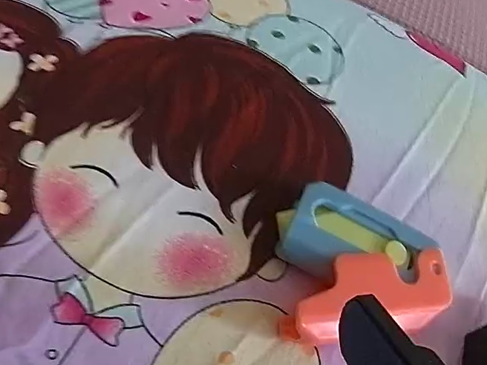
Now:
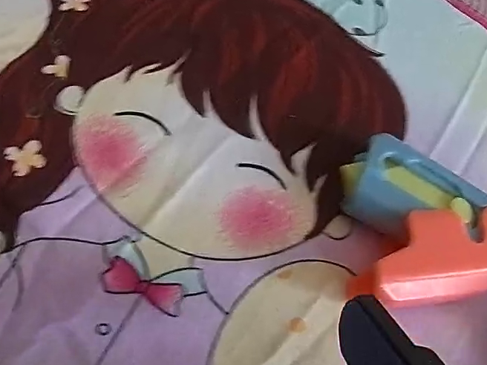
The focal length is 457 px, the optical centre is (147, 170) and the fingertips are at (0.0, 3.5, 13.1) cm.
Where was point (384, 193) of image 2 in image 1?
[314, 238]
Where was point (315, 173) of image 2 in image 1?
[252, 219]
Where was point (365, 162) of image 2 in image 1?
[296, 210]
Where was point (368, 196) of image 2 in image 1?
[298, 242]
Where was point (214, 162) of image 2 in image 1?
[157, 211]
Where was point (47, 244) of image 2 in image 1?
[8, 280]
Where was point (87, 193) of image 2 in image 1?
[43, 236]
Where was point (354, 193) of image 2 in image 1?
[285, 239]
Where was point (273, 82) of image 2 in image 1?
[219, 135]
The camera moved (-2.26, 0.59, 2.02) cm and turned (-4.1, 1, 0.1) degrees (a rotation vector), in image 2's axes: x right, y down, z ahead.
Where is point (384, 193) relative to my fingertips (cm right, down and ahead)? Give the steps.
Same point in image 1: (314, 238)
Lens distortion: too large to triangulate
Depth by eye ≈ 13.9 cm
Right of the camera ≈ 8.0 cm
Down from the camera ≈ 0.8 cm
Offset = (right, down, depth) - fingertips = (8.0, 0.8, 13.9) - (0.0, 3.5, 13.1) = (8.0, -2.7, 0.8) cm
Between the fingers? no
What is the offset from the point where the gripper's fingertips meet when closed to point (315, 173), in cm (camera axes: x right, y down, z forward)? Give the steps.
Same point in image 1: (252, 219)
Lens distortion: small
Corrected for the turn = (252, 219) rotated by (4.1, -1, -0.1) degrees = (243, 186)
Disparity in x = 243 - 315 = -72 px
Pixels from centre = 243 - 147 = 96 px
Depth = (focal length × move right - pixels from centre × move ahead) / disparity = (457 × (-2.26) - 96 × 2.02) / (-72) = (-1032.82 - 193.92) / (-72) = -1226.74 / (-72) = 17.0 cm
Right of the camera ≈ 6.5 cm
Down from the camera ≈ 0.1 cm
Offset = (right, down, depth) - fingertips = (6.5, 0.1, 17.0) - (0.0, 3.5, 13.1) = (6.5, -3.4, 3.9) cm
Between the fingers? no
